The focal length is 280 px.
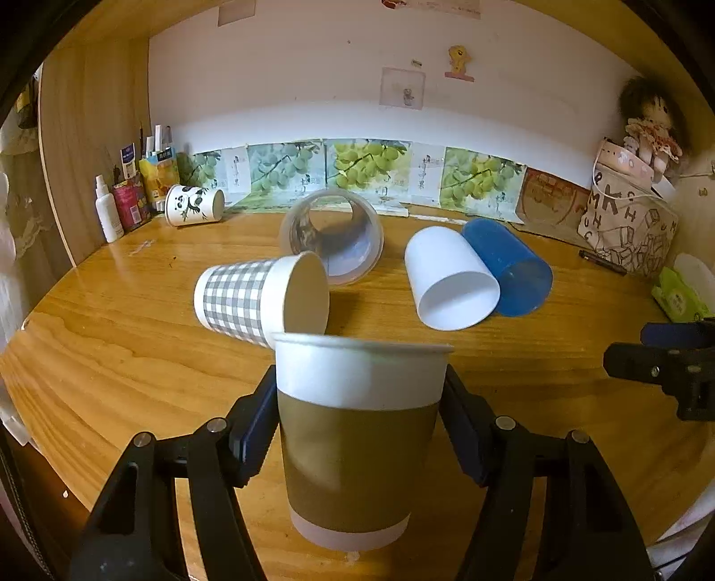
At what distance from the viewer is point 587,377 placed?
168mm

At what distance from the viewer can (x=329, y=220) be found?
376 mm

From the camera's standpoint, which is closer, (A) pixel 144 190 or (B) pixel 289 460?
(B) pixel 289 460

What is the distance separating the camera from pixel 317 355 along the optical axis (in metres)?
0.08

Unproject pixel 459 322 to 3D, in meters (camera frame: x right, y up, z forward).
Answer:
(0.081, -0.019, 0.210)

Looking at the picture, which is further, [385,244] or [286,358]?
[385,244]

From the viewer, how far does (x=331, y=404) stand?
7.8cm

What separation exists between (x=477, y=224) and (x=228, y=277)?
0.23 metres

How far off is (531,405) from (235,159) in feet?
1.93

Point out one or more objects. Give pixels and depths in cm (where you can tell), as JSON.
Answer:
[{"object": "blue cup", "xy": [510, 267], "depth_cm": 19.4}, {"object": "white cup", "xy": [449, 279], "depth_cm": 18.4}, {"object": "clear plastic cup", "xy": [333, 235]}, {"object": "brown-and-white paper cup", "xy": [357, 438], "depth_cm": 7.9}, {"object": "checked paper cup", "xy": [254, 299], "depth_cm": 15.2}, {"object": "panda cup", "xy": [194, 204], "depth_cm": 34.3}]

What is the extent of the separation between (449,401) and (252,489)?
0.11 metres

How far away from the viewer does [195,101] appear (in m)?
0.37

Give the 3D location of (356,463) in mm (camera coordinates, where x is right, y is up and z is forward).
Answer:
(0, -54, 79)

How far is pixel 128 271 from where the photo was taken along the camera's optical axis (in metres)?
0.28

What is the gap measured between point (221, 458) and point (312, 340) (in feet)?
0.15

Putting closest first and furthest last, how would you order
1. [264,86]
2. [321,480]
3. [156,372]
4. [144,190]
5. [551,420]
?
[321,480]
[551,420]
[156,372]
[264,86]
[144,190]

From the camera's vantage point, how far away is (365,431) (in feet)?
0.26

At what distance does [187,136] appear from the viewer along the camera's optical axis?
423mm
